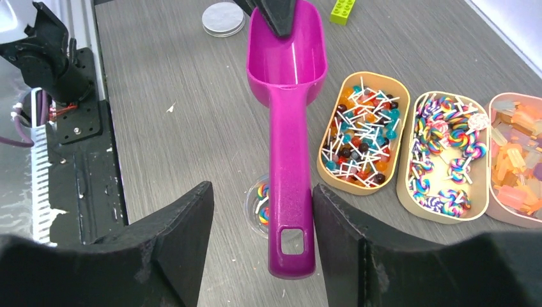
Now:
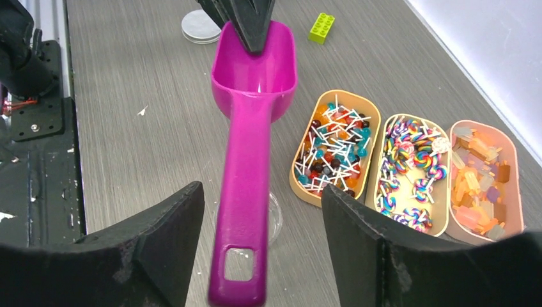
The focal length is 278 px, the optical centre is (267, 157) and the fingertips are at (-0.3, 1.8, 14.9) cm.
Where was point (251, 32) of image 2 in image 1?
[278, 16]
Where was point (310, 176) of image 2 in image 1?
[338, 162]
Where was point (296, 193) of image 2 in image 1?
[325, 179]
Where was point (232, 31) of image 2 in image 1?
[260, 17]
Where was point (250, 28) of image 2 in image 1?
[276, 12]
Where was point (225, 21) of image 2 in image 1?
[252, 7]
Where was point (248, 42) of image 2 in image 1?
[276, 26]
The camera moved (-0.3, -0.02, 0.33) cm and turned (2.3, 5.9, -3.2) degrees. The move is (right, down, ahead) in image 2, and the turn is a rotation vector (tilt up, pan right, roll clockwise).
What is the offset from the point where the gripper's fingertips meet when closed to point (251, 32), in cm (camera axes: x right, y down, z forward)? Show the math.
In image 1: (278, 16)
Lens distortion: small
Corrected for the turn = (278, 16) rotated by (-2.3, -5.9, 3.2) degrees = (257, 30)
Parallax in x = 257 - 251 = 6 px, too small to triangulate
Estimated depth: about 22.8 cm
Right of the camera = (x - centre x) * depth / focal length = (251 - 267) * 22.8 / 278 = -1.3 cm
Down from the camera = (y - centre y) * depth / focal length = (32 - 157) * 22.8 / 278 = -10.3 cm
From the fingertips = (right, down, depth) - fingertips = (-1.3, -10.3, 22.8) - (-0.3, 1.8, 14.9) = (-1.0, -12.1, 7.9) cm
Between the fingers? no
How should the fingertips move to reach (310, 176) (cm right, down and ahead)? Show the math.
In image 1: (338, 162)
Lens distortion: small
Corrected for the turn = (338, 162) rotated by (-2.3, -5.9, 3.2) degrees = (308, 176)
Parallax in x = 308 - 310 = -2 px, too small to triangulate
Estimated depth: about 40.1 cm
Right of the camera: about 6.2 cm
Down from the camera: about 2.9 cm
From the fingertips = (right, down, depth) - fingertips = (6.2, 2.9, 40.1) - (-0.3, 1.8, 14.9) = (6.5, 1.1, 25.2) cm
Between the fingers? no
